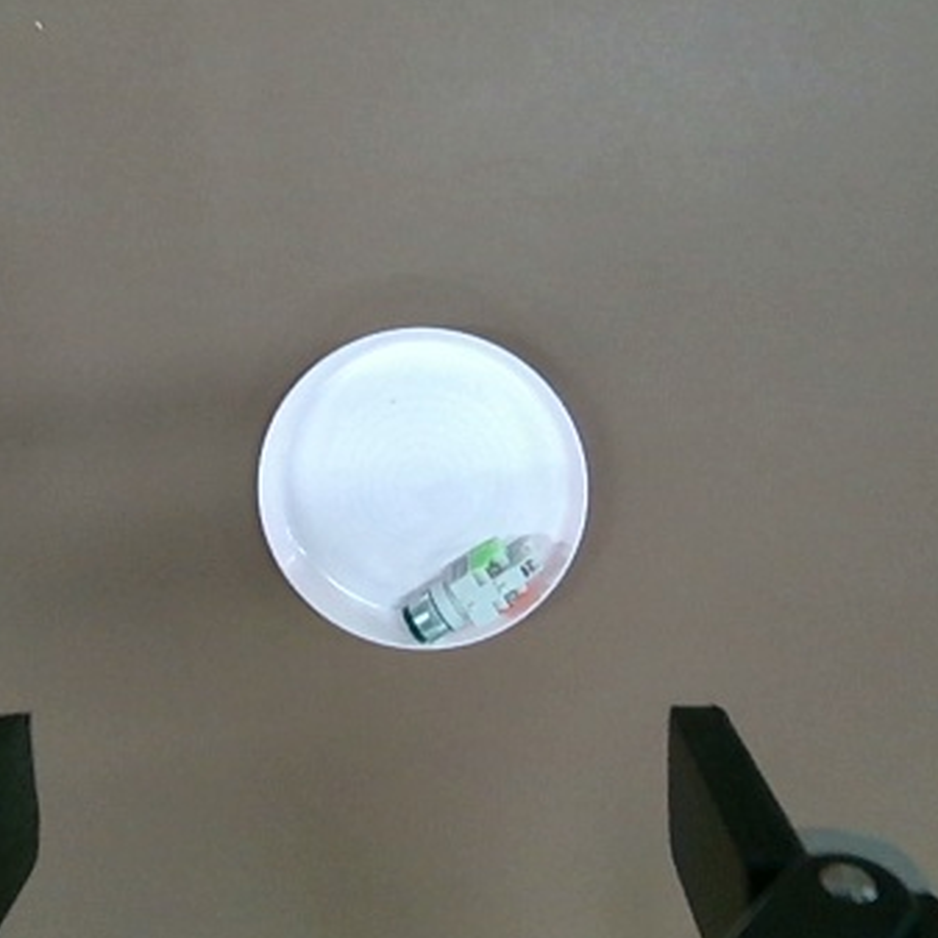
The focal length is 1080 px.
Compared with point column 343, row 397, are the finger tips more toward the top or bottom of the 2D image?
bottom

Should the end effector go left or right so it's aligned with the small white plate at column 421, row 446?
right

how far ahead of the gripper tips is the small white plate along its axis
approximately 445 millimeters

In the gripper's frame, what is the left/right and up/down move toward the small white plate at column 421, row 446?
right: 14 millimeters, down: 54 millimeters

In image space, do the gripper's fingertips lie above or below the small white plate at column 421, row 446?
below

